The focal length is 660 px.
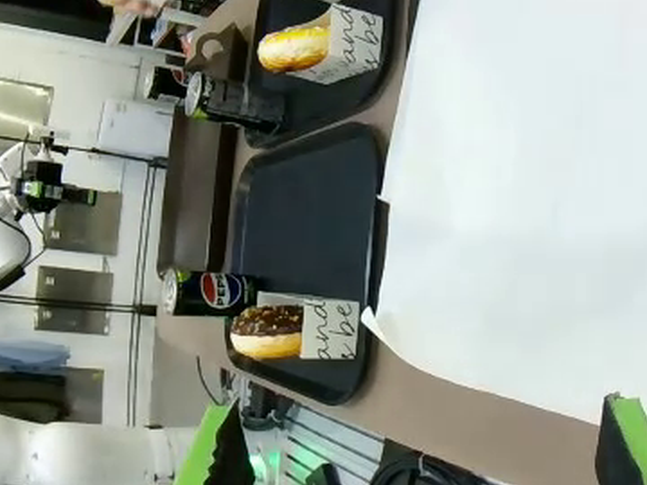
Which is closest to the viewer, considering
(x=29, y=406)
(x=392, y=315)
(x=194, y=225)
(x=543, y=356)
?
(x=543, y=356)

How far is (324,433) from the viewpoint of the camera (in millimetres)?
883

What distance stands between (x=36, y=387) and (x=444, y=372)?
3.156 m

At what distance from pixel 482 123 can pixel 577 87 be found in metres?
0.079

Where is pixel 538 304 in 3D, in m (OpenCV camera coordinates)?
(0.129, 0.038, 0.381)

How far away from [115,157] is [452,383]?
10.334 ft

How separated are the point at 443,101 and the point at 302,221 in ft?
0.806

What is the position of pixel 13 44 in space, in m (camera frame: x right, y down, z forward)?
(-1.688, -1.049, 3.163)

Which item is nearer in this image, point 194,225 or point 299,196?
point 299,196

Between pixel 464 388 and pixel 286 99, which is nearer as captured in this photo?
pixel 464 388

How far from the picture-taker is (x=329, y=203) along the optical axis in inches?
24.44

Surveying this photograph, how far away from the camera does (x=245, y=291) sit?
0.711m

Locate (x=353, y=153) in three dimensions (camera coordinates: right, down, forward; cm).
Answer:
(2.6, -8.1, 59.5)

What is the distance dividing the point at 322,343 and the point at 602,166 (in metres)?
0.299

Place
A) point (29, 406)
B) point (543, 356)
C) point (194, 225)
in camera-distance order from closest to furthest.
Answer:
point (543, 356), point (194, 225), point (29, 406)

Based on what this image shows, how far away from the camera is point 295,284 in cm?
67.3

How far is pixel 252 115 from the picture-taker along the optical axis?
2.447ft

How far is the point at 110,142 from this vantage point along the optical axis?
320.3 centimetres

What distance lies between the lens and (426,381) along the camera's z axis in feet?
1.606

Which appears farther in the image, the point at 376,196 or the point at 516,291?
the point at 376,196

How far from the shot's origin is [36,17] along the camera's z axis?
3.212 metres

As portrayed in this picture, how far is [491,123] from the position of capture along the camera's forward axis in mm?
422

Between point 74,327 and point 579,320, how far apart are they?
3.217 metres
